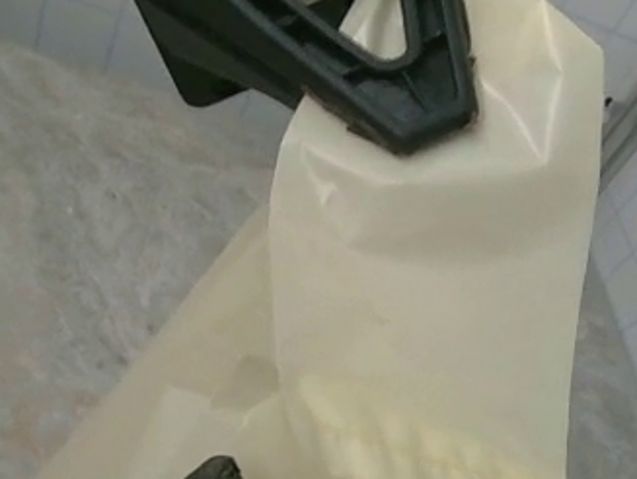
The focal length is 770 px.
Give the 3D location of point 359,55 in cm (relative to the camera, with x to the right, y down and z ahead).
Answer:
(0.6, -2.9, 11.9)

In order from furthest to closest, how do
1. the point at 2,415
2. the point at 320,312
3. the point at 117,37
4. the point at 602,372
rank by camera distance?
the point at 117,37, the point at 602,372, the point at 2,415, the point at 320,312

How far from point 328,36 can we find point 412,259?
0.038 m

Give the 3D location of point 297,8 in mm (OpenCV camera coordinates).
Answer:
(-3, -37, 123)

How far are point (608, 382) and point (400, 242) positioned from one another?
0.640 m

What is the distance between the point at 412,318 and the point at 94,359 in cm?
43.4

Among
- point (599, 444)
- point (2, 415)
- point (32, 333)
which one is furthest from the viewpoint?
point (599, 444)

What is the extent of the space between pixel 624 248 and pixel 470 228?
29.45 inches

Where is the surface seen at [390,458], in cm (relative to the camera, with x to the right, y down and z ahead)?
(1.0, 3.0, 10.5)

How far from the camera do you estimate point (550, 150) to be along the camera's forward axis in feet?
0.366

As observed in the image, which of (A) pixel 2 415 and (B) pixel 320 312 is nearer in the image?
(B) pixel 320 312

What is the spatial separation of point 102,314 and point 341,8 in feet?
1.356

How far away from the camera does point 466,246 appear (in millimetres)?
113

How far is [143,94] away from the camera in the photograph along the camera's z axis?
71.6cm

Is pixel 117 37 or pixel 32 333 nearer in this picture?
pixel 32 333

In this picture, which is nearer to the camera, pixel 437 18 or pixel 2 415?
pixel 437 18

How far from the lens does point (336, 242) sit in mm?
113

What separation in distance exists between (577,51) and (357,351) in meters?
0.059

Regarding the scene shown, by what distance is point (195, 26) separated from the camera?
150 mm

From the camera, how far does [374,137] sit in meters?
0.116

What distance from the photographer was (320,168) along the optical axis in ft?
0.377

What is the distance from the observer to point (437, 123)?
0.112 m

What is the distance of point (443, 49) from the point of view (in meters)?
0.118
